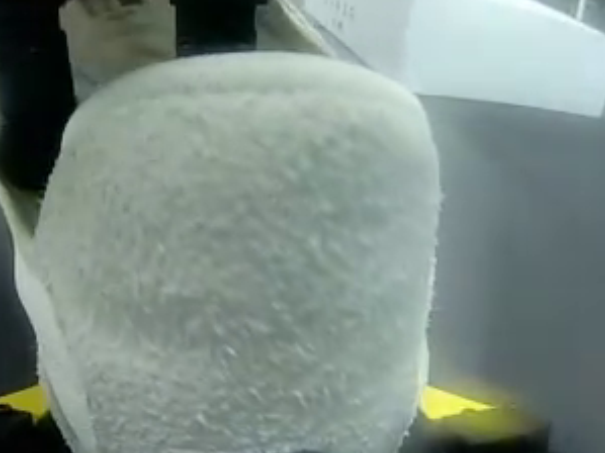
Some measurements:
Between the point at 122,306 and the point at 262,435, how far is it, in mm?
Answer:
Estimated: 30 millimetres.
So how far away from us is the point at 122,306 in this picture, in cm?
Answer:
The camera is 5.7 centimetres from the point at 122,306.
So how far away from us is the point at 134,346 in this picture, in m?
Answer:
The depth is 0.058 metres.
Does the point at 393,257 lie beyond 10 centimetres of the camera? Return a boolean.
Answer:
False
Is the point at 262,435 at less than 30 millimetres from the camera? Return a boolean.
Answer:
False
